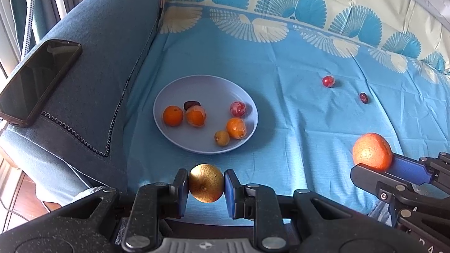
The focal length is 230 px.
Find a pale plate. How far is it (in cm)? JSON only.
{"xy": [211, 88], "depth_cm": 49.7}
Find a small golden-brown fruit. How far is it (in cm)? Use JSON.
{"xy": [206, 181], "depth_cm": 13.3}
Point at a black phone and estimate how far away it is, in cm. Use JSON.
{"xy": [39, 80], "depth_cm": 25.3}
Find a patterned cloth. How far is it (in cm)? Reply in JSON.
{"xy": [292, 109], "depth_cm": 49.4}
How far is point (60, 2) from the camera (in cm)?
64.5
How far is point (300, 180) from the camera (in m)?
0.377
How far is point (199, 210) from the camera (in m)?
0.343
